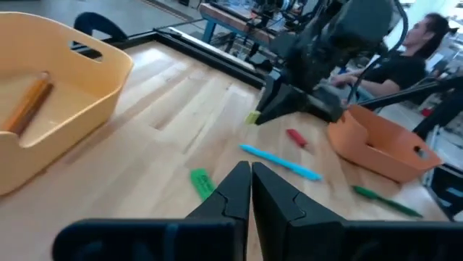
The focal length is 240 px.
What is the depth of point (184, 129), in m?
0.35
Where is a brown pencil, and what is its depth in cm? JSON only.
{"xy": [15, 125], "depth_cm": 23.1}
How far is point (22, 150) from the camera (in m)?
0.16
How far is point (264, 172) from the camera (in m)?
0.09
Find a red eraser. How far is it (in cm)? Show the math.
Pixel: (294, 135)
Edges: (288, 129), (305, 145)
Apparent span = √((305 − 288)² + (145 − 129)²) = 23 px
Physical span ≈ 4.6 cm
Depth = focal length × physical span ÷ apparent span = 240 × 4.6 ÷ 23 = 48.0 cm
